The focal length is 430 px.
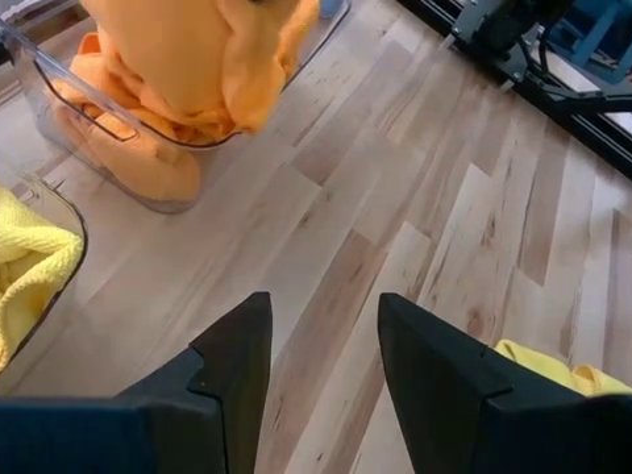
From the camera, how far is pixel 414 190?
0.473 m

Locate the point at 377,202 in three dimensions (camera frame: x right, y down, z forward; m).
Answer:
(0.062, -0.036, 0.441)

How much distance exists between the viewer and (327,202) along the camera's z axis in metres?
0.415

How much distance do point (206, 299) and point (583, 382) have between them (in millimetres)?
368

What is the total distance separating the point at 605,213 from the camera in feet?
1.997

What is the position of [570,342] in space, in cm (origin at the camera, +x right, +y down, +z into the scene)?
(27.1, 11.3, 46.7)

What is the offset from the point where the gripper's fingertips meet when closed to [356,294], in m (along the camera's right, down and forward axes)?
(0.031, 0.031, 0.273)

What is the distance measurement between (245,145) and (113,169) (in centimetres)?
13.0

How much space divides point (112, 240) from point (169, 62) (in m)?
0.139

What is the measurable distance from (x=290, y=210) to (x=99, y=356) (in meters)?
0.198

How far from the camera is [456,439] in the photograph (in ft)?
0.227

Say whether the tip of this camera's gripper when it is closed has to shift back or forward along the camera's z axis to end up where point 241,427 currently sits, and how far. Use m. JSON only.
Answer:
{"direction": "back", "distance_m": 0.041}

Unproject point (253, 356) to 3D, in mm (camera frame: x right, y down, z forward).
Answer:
(-11, 21, 76)

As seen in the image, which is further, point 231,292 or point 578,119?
point 578,119

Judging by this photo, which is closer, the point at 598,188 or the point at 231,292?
the point at 231,292

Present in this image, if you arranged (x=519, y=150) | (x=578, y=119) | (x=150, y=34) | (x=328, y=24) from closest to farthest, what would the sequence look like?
(x=150, y=34)
(x=328, y=24)
(x=519, y=150)
(x=578, y=119)

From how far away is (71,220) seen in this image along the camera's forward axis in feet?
0.668

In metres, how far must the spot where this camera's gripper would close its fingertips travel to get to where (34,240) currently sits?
0.164

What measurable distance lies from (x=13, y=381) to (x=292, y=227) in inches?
9.26

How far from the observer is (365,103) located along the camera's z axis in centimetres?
50.4

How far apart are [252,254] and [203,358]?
0.291 metres

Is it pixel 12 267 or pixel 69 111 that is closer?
pixel 12 267

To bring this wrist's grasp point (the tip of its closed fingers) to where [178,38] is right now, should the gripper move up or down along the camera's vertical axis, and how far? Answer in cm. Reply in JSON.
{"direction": "up", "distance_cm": 13.7}

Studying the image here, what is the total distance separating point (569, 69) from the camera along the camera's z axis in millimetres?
748

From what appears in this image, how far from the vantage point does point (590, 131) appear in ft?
2.162

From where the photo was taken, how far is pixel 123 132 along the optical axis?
0.273 meters

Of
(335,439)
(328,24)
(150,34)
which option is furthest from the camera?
(328,24)
